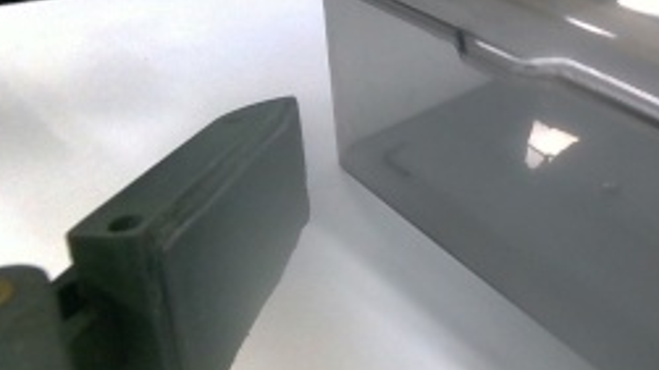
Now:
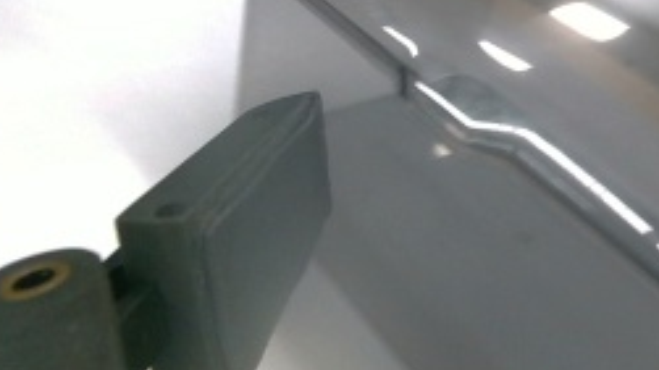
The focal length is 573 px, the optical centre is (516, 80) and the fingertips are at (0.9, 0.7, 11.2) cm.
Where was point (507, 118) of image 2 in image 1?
[553, 49]
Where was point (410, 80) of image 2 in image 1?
[468, 40]
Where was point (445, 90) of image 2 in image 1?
[500, 42]
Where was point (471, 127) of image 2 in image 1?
[521, 63]
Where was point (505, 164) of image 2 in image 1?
[555, 83]
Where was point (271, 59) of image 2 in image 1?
[357, 71]
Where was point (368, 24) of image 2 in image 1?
[423, 4]
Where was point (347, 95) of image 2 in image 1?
[436, 93]
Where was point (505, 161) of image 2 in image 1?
[554, 81]
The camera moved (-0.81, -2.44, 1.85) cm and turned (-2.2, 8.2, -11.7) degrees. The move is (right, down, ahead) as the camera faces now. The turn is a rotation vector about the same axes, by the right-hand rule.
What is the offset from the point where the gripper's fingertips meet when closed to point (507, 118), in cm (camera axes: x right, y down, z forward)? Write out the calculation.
Same point in image 1: (553, 49)
Lens distortion: small
With the camera's turn undone = (553, 49) rotated by (2.2, -8.2, 11.7) degrees = (479, 27)
Disparity in y = 27 - 118 = -91 px
Pixels from centre = 27 - 80 = -53 px
Depth = (focal length · move down - pixels from centre · move ahead) / disparity = (573 · (-2.44) - (-53) · 1.85) / (-91) = (-1398.12 - (-98.05)) / (-91) = -1300.07 / (-91) = 14.3 cm
Right of the camera = (x - centre x) · depth / focal length = (507 - 516) · 14.3 / 573 = -0.2 cm
Down from the camera = (y - centre y) · depth / focal length = (118 - 80) · 14.3 / 573 = 0.9 cm
Offset = (right, down, depth) - fingertips = (-0.2, 0.9, 14.3) - (0.9, 0.7, 11.2) = (-1.1, 0.2, 3.1) cm
Between the fingers? no
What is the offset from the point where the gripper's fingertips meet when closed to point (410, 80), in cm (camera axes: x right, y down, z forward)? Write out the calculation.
Same point in image 1: (468, 40)
Lens distortion: small
With the camera's turn undone = (468, 40) rotated by (2.2, -8.2, 11.7) degrees = (396, -1)
Disparity in y = -1 - 80 = -81 px
Pixels from centre = -1 - 80 = -81 px
Depth = (focal length · move down - pixels from centre · move ahead) / disparity = (573 · (-2.44) - (-81) · 1.85) / (-81) = (-1398.12 - (-149.85)) / (-81) = -1248.27 / (-81) = 15.4 cm
Right of the camera = (x - centre x) · depth / focal length = (410 - 516) · 15.4 / 573 = -2.8 cm
Down from the camera = (y - centre y) · depth / focal length = (80 - 80) · 15.4 / 573 = 0.0 cm
Offset = (right, down, depth) - fingertips = (-2.8, 0.0, 15.4) - (0.9, 0.7, 11.2) = (-3.7, -0.7, 4.2) cm
Between the fingers? no
